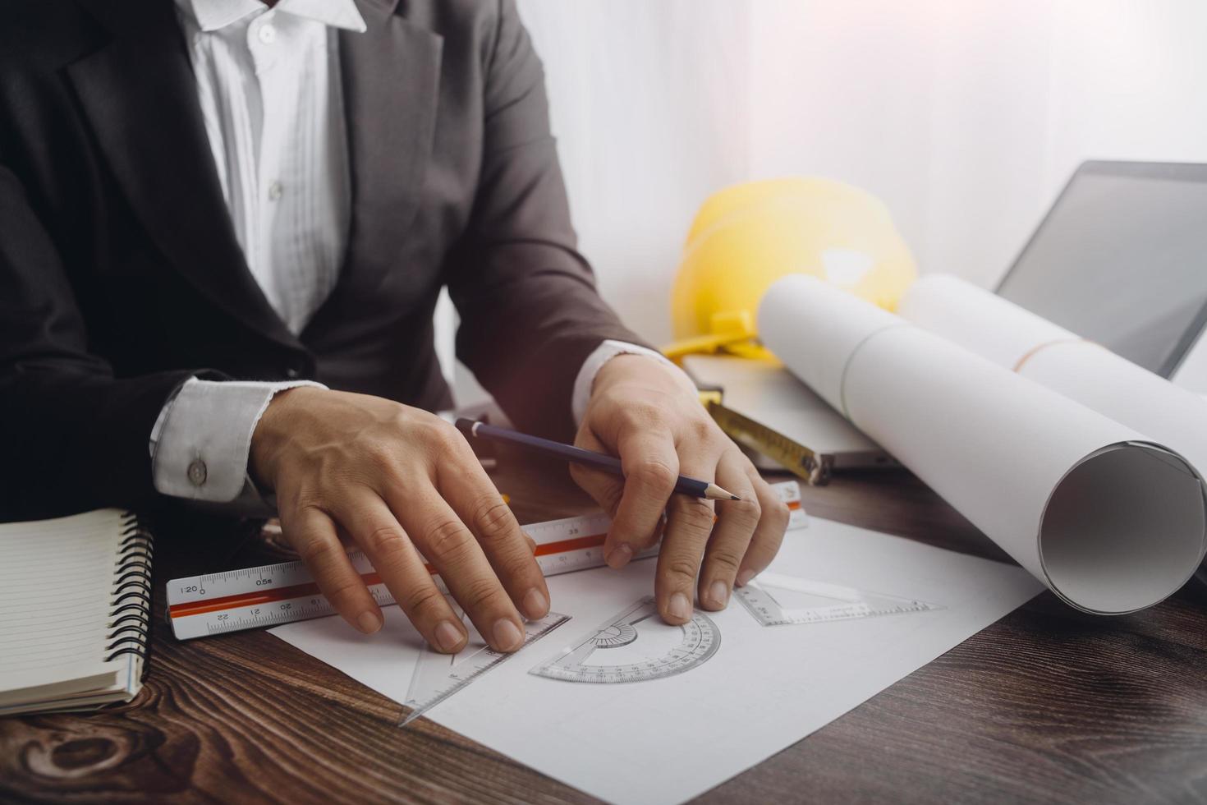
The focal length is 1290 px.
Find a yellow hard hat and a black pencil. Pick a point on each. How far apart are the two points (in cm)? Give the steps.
Yellow hard hat: at (778, 250), depth ≈ 107.3 cm
Black pencil: at (582, 457), depth ≈ 67.4 cm
Gap in the image plane ≈ 22.0 cm
Depth gap = 107.3 - 67.4 = 39.9 cm
Total distance = √(gap in the image plane² + depth gap²) = √(22.0² + 39.9²) = 45.6 cm
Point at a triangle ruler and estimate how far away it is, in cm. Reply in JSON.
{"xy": [819, 602], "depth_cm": 63.6}
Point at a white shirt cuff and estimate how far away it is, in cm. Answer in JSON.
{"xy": [209, 437], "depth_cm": 68.2}
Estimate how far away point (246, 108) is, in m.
0.876
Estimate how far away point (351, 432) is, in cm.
63.8
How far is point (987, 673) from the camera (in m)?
0.572
